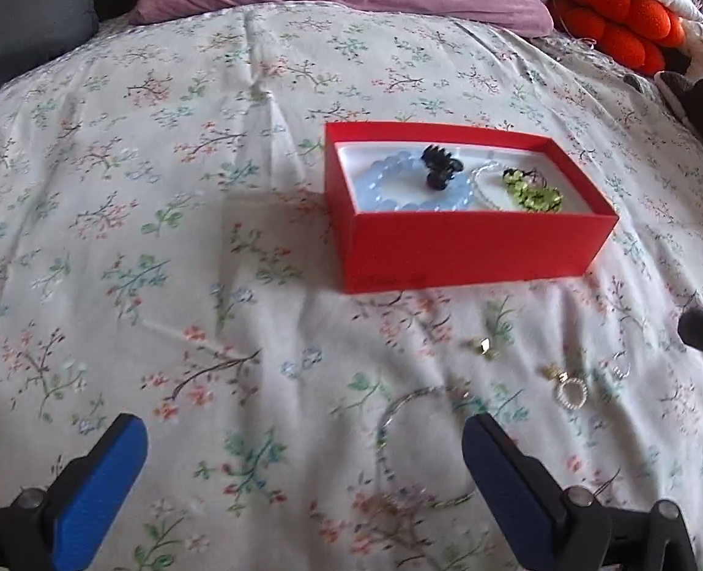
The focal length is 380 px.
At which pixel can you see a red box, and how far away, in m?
[472, 245], 0.194 m

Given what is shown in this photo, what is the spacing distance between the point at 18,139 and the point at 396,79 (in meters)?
0.460

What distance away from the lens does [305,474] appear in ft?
0.487

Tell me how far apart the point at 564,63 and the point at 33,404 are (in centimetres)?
86.3

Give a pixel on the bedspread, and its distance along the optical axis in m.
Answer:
(134,233), 0.215 m

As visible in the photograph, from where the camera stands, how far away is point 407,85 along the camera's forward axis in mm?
364

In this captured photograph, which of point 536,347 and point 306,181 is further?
point 306,181

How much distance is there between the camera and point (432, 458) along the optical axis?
6.27 inches

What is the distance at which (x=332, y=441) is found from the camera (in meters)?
0.159

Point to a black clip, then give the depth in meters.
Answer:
(438, 166), 0.206 meters

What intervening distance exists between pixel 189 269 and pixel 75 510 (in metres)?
0.163

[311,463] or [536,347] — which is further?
[536,347]

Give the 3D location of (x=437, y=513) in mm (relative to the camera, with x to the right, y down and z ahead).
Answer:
(41, 99, 142)

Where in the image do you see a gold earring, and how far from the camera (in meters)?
[481, 347], 0.198 meters

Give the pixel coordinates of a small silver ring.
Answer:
(621,371)

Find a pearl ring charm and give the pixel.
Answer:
(569, 393)

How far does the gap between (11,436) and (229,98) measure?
33.7cm

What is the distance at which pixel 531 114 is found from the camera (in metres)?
0.369

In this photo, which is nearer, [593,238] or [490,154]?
[593,238]

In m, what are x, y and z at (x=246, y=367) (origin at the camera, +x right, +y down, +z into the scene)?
(-0.050, 0.039, 0.172)

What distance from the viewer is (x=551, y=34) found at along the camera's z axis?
614 millimetres

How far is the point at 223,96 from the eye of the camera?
0.330 meters

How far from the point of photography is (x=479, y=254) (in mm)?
200
